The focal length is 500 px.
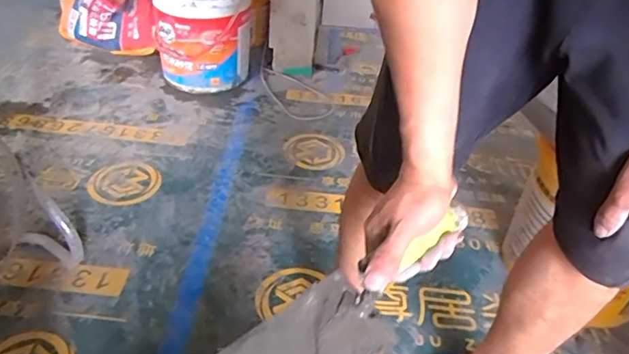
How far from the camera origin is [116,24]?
5.560 feet

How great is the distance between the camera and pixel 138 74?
1.607 meters

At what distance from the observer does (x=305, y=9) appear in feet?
5.222

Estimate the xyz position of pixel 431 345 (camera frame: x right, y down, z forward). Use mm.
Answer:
(213, 307, 947)

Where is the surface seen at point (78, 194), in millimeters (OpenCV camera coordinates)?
(-557, 39, 1168)

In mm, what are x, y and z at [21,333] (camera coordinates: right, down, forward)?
(-514, 273, 881)

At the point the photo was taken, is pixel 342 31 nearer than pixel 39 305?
No

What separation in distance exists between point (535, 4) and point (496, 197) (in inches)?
34.40

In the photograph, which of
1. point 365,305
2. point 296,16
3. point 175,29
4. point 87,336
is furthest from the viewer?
point 296,16

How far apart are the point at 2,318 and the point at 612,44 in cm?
101.2

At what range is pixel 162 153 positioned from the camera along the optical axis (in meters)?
1.322

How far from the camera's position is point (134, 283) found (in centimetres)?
99.3

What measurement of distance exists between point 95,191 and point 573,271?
1014 millimetres

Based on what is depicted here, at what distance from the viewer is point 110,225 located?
1110mm

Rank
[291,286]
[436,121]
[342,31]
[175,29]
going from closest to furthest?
[436,121]
[291,286]
[175,29]
[342,31]

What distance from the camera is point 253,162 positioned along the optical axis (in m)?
1.319

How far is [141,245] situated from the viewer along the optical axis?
107.4 centimetres

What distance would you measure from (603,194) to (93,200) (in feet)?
3.380

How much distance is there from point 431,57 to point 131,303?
767 millimetres

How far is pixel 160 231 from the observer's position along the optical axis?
3.647 ft

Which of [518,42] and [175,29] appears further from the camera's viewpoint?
[175,29]

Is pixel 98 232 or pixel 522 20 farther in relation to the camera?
pixel 98 232

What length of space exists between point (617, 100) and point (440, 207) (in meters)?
0.204
